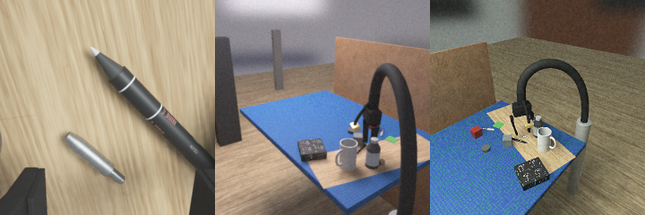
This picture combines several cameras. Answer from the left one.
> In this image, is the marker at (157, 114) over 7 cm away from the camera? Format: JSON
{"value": true}
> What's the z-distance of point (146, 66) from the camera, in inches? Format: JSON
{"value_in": 5.2}
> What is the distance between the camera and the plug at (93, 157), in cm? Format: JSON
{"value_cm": 13.4}
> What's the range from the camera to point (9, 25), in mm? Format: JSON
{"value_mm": 122}
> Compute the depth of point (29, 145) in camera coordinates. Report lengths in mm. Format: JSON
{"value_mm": 139}
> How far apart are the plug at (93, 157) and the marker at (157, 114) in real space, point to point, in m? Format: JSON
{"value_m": 0.041}
